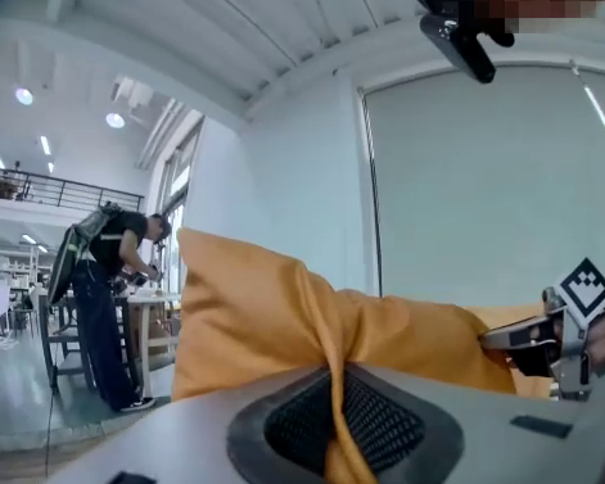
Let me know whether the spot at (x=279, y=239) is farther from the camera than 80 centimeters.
yes

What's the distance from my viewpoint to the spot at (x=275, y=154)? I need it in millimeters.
I'd say 1494 millimeters.

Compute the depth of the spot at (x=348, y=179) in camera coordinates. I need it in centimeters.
Approximately 104.7 centimeters.

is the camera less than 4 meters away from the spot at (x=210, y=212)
yes

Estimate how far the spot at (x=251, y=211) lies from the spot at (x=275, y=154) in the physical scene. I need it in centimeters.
Straight line: 48.2 centimeters.

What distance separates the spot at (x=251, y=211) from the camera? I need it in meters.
Its depth is about 1.565 meters.

